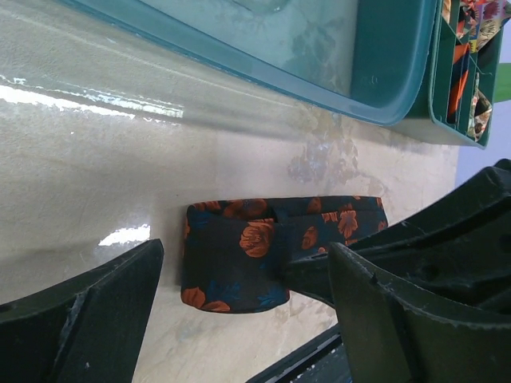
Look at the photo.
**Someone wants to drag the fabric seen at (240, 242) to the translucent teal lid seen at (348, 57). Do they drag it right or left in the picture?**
Right

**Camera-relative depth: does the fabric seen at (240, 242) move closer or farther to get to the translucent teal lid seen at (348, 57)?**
Farther

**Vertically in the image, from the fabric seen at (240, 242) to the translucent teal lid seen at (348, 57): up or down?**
Up

